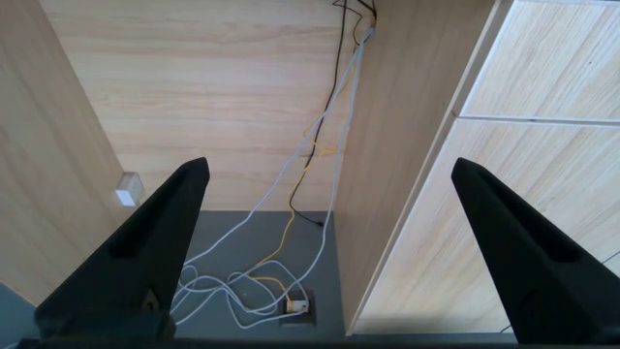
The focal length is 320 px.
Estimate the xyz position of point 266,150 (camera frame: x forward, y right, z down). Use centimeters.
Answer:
(103.8, -14.0, -11.0)

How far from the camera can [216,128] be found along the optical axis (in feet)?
3.189

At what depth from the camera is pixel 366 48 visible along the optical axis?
0.774 m

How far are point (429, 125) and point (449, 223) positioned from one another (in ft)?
0.535

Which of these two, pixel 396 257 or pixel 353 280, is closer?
pixel 396 257

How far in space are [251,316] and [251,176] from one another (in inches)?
17.58

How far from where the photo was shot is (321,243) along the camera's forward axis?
1.165m

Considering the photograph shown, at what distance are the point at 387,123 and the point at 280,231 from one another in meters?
0.688

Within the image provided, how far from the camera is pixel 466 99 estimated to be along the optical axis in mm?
346

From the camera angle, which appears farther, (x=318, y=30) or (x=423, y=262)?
(x=318, y=30)

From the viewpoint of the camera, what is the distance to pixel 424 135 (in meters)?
0.448

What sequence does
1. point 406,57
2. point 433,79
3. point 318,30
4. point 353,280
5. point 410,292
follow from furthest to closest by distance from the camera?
point 353,280 → point 318,30 → point 410,292 → point 406,57 → point 433,79

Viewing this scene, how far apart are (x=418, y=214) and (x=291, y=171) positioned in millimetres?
656

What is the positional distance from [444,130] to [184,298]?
0.956m

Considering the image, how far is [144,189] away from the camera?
1.154 metres

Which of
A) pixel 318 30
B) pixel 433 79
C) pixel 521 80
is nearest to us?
pixel 521 80

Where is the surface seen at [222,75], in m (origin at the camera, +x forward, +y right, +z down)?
(0.849, -0.232, -0.289)

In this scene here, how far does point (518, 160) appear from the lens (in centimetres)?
39.9

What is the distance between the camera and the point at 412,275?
0.635m

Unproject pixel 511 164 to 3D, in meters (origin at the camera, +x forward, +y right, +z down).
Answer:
(0.405, 0.248, -0.027)

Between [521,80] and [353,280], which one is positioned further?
[353,280]

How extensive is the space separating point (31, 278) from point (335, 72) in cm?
85.7

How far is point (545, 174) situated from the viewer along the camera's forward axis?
41.9 cm
